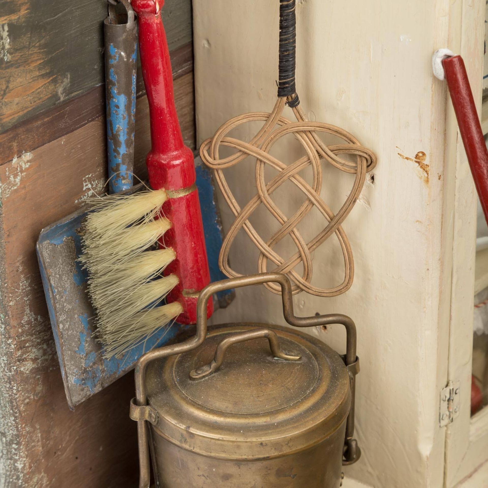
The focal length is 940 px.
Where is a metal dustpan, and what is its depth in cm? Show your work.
Pixel: (81, 311)
Endpoints: (59, 363), (204, 166)
Size in the image = √((204 - 59)² + (363 - 166)²) = 245 px
Physical size ≈ 8.5 cm
Distance from the camera = focal length · physical size / size in the image = 940 · 8.5 / 245 = 32.6 cm
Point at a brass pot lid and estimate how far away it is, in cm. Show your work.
Pixel: (250, 395)
Endpoints: (149, 404), (348, 388)
Size in the image = √((348 - 149)² + (404 - 388)²) = 200 px
Physical size ≈ 6.8 cm
Distance from the camera = focal length · physical size / size in the image = 940 · 6.8 / 200 = 32.0 cm
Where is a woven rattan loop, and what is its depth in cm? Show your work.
Pixel: (291, 174)
Endpoints: (277, 99), (314, 294)
Size in the image = √((314 - 277)² + (294 - 99)²) = 198 px
Physical size ≈ 7.2 cm
Distance from the camera = focal length · physical size / size in the image = 940 · 7.2 / 198 = 34.2 cm
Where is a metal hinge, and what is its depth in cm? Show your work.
Pixel: (449, 403)
Endpoints: (444, 426), (454, 382)
Size in the image = √((454 - 444)² + (426 - 382)²) = 45 px
Physical size ≈ 1.7 cm
Distance from the camera = focal length · physical size / size in the image = 940 · 1.7 / 45 = 35.5 cm
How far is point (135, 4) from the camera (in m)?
0.32
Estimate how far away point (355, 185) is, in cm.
33.3
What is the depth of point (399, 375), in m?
0.35
